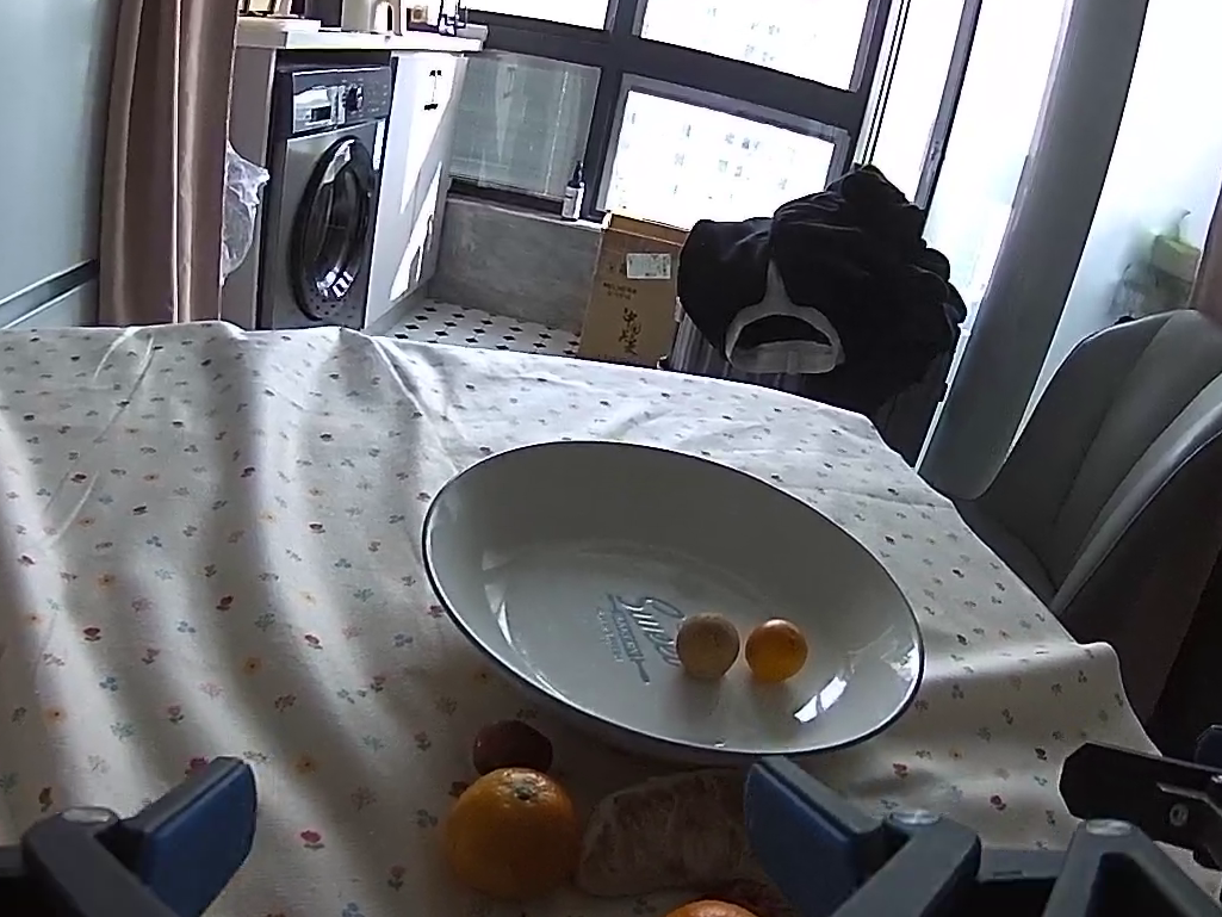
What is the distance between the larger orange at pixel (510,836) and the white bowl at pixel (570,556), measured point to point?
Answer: 17.6 cm
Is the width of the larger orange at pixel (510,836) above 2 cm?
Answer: yes
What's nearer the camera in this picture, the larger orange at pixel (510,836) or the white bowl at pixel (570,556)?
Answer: the larger orange
